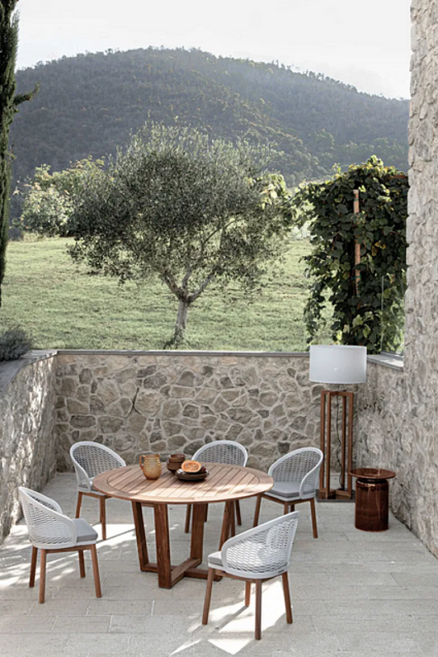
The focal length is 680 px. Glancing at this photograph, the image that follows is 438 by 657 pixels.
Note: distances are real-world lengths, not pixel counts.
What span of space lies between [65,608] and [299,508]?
2726 millimetres

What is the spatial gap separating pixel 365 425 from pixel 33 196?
711 cm

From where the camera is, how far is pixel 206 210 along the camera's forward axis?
30.5ft

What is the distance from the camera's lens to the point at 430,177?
5.09 m

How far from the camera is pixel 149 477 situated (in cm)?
466

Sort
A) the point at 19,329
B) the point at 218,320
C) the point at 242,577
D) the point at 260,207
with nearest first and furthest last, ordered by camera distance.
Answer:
the point at 242,577 < the point at 19,329 < the point at 260,207 < the point at 218,320

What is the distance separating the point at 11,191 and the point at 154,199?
15.6ft

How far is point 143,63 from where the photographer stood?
599 inches

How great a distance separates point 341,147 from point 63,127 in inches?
226

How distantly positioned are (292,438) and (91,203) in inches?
182

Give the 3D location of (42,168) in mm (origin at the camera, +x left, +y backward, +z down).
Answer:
(3337, -12732, -3018)

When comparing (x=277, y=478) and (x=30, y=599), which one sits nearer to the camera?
(x=30, y=599)

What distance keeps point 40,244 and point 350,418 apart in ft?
26.0

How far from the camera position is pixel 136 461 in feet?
24.0

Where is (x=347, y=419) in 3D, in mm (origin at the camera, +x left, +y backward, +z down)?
(-1414, -7466, 1001)

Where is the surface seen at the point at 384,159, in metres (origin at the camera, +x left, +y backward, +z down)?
(-3.29, -13.41, -3.35)

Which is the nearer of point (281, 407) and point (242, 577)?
point (242, 577)

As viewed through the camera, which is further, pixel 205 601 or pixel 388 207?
pixel 388 207

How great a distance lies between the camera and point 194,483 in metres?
4.60

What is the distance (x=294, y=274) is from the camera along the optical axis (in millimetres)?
12025

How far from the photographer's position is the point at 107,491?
14.2ft

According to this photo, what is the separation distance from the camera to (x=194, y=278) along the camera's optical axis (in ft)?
32.8

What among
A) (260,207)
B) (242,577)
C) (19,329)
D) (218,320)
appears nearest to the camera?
(242,577)
